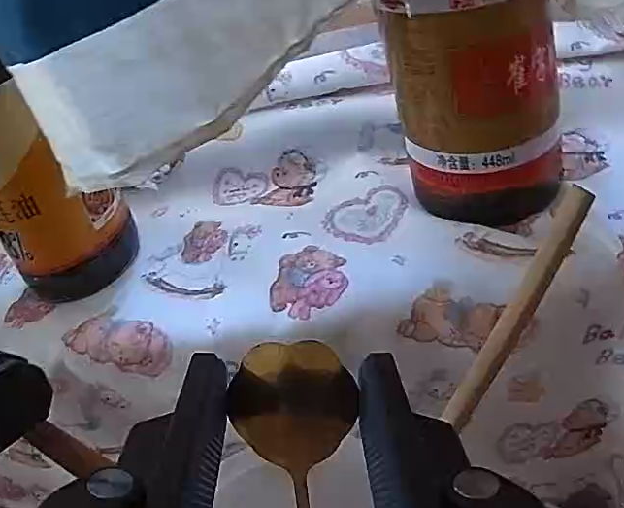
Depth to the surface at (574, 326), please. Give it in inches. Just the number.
7.6
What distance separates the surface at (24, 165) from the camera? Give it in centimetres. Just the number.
20.3
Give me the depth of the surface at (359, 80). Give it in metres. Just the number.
0.275
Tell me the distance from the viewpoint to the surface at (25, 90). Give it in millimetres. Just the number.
158
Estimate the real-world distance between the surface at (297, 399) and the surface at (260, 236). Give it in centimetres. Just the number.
13.4
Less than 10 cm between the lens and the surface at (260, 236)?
no
